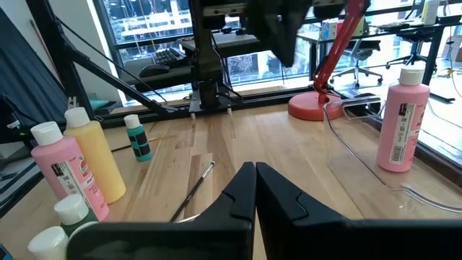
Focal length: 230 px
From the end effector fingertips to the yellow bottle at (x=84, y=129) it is 328 mm.
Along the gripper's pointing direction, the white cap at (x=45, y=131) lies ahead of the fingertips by 175 mm.
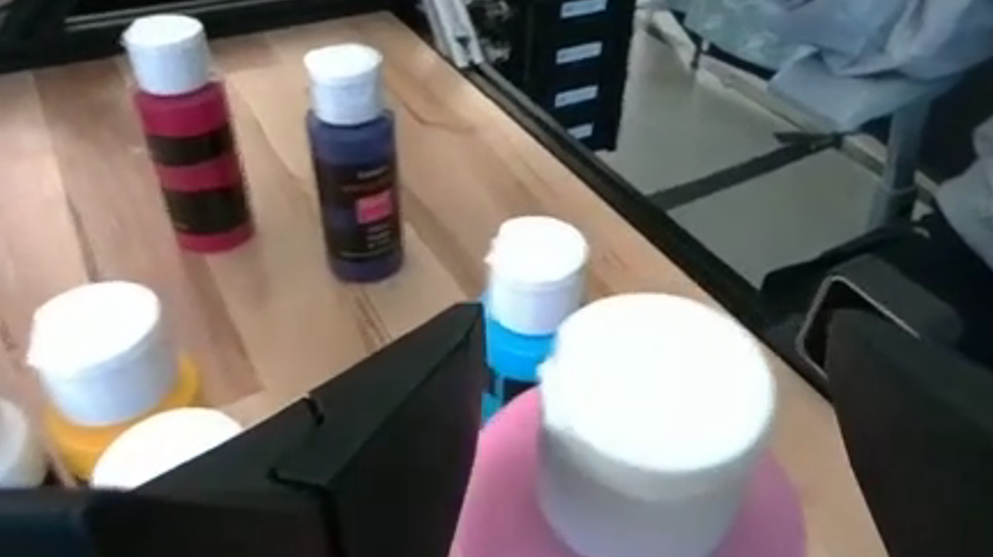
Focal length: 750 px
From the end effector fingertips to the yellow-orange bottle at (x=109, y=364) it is 129 mm.
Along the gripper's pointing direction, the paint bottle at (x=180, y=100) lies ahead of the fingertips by 193 mm.
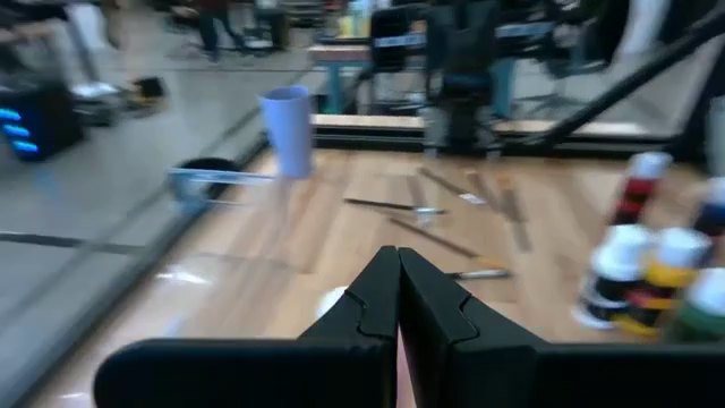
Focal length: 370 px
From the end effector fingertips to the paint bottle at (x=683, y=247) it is 290 mm.
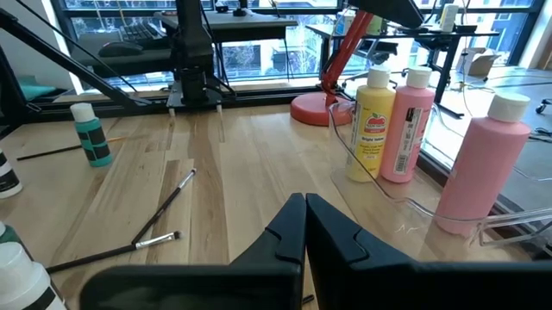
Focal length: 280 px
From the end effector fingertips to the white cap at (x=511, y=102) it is 253 mm.
